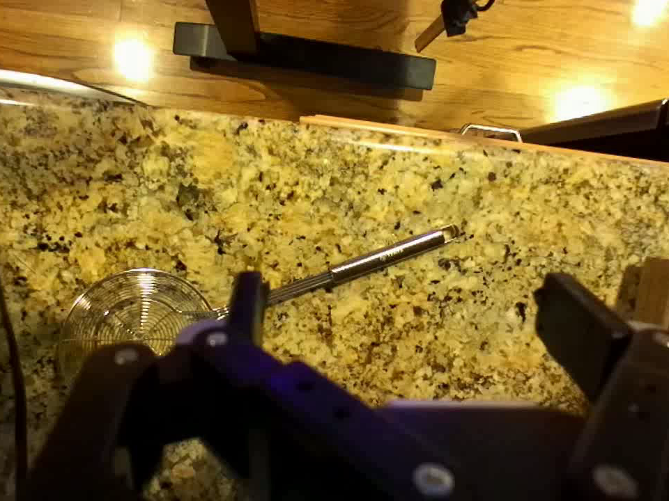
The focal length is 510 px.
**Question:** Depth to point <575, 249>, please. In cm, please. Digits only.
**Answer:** 54.6

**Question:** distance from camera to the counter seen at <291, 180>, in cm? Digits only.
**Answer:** 50.5

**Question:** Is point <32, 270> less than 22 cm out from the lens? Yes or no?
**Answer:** No

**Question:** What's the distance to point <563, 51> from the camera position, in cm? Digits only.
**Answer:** 144.9

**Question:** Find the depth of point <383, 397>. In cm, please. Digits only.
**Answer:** 54.1

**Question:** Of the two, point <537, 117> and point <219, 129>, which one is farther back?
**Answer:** point <537, 117>

